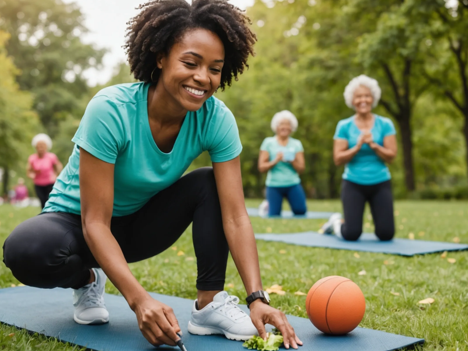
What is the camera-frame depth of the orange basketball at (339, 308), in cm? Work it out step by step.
Edge pixels: (305, 305), (365, 305)
Physical size across the view ≈ 28.1 cm
Apparent size = 365 - 305 = 60 px
Focal length ≈ 540 px
Depth = focal length × physical size / apparent size = 540 × 28.1 / 60 = 252.9 cm
